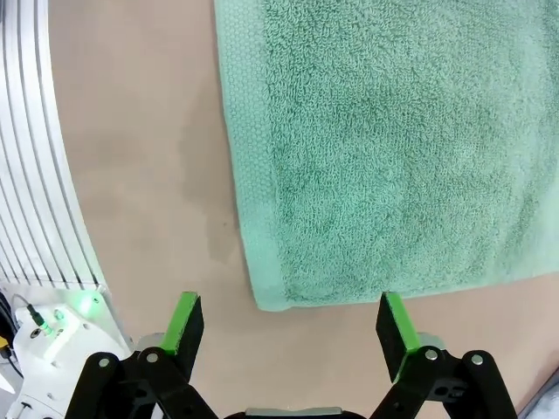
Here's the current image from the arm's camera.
Q1. Distance of the point at (235, 21) from the lens? No need to be exact.
A1. around 112 millimeters

Q2. How far do you reckon the point at (184, 236) is from the point at (234, 229)? No need to be exact.
A2. around 27 millimeters

Q3. How much larger is the depth of the point at (382, 125) than that of the point at (399, 402)? No need to be exact.
A3. around 60 millimeters

Q4. In the actual world, the point at (140, 233) is how far from the point at (399, 402)? No need to be exact.
A4. around 144 millimeters

Q5. For this image, determine the depth of the point at (184, 236). No need to be exact.
A5. around 157 millimeters

